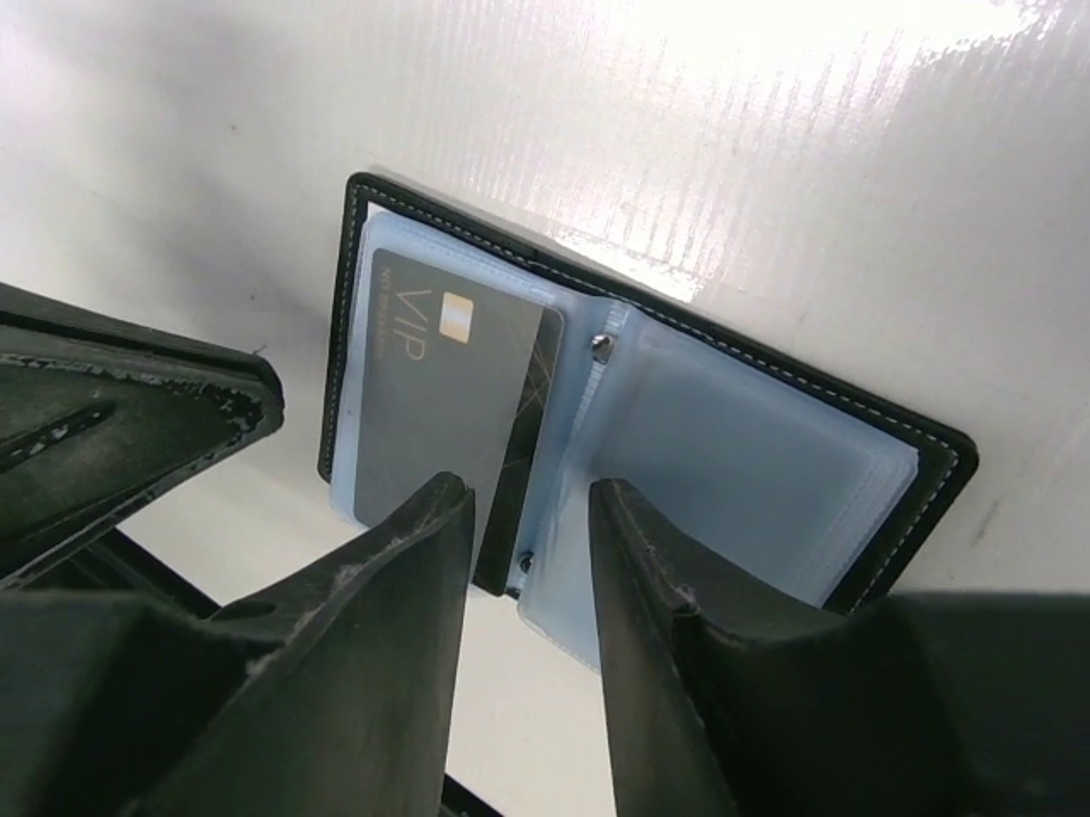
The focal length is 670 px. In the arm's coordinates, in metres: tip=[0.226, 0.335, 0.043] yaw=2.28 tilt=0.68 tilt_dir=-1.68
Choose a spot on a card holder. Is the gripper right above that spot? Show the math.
Card holder: at (811, 480)
Going straight down, the gripper lands at: (584, 451)
Offset right in the image ≈ 0.054 m
Offset up in the image ≈ 0.004 m
Image right, in the arm's axes = (cos(yaw), sin(yaw)) = (cos(2.28), sin(2.28)) = (-0.651, 0.759)
Image up, in the arm's axes = (-sin(yaw), cos(yaw)) = (-0.759, -0.651)
Move = offset right × image right + offset up × image up = 0.054 × (-0.651, 0.759) + 0.004 × (-0.759, -0.651) = (-0.038, 0.038) m
Target = tip + move = (0.226, 0.335) + (-0.038, 0.038) = (0.188, 0.373) m
Distance to move = √((-0.038)² + 0.038²) = 0.054 m
Lined up (within 0.02 m)? 0.054 ≥ 0.02, so no
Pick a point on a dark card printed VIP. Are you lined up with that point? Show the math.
Dark card printed VIP: at (460, 365)
Going straight down, the gripper lands at: (584, 451)
Offset right in the image ≈ -0.034 m
Offset up in the image ≈ 0.019 m
Image right, in the arm's axes = (cos(yaw), sin(yaw)) = (cos(2.28), sin(2.28)) = (-0.651, 0.759)
Image up, in the arm's axes = (-sin(yaw), cos(yaw)) = (-0.759, -0.651)
Move = offset right × image right + offset up × image up = -0.034 × (-0.651, 0.759) + 0.019 × (-0.759, -0.651) = (0.008, -0.038) m
Target = tip + move = (0.226, 0.335) + (0.008, -0.038) = (0.234, 0.297) m
Distance to move = √(0.008² + (-0.038)²) = 0.039 m
Lined up (within 0.02 m)? 0.039 ≥ 0.02, so no
